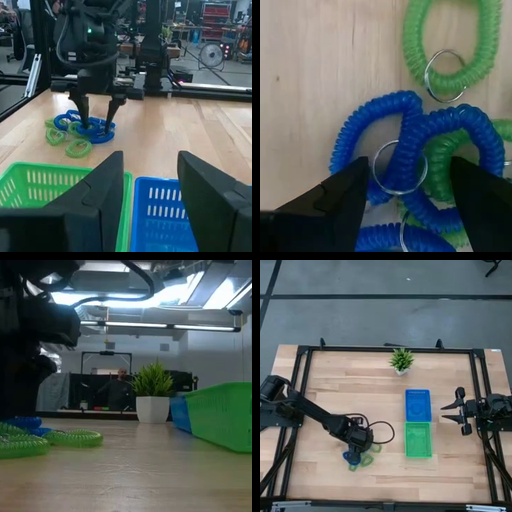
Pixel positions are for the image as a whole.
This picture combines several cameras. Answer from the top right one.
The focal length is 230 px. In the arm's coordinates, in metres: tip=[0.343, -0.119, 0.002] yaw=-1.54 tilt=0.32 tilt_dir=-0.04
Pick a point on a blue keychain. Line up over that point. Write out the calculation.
Blue keychain: at (435, 123)
Spot straight below the gripper: (403, 167)
Gap right in the picture ~ 0.012 m
Gap up in the picture ~ 0.021 m
Picture right, in the arm's axes = (cos(yaw), sin(yaw)) = (cos(-1.54), sin(-1.54)) = (0.031, -1.000)
Picture up, in the arm's axes = (-sin(yaw), cos(yaw)) = (1.000, 0.031)
Move = gap right * picture right + gap up * picture up = 0.012 * (0.031, -1.000) + 0.021 * (1.000, 0.031) = (0.021, -0.011) m
Target = tip + move = (0.343, -0.119) + (0.021, -0.011) = (0.364, -0.130) m
Distance to move = sqrt(0.021**2 + (-0.011)**2) = 0.024 m
Lined up already (within 0.02 m)? 0.024 >= 0.02, so no
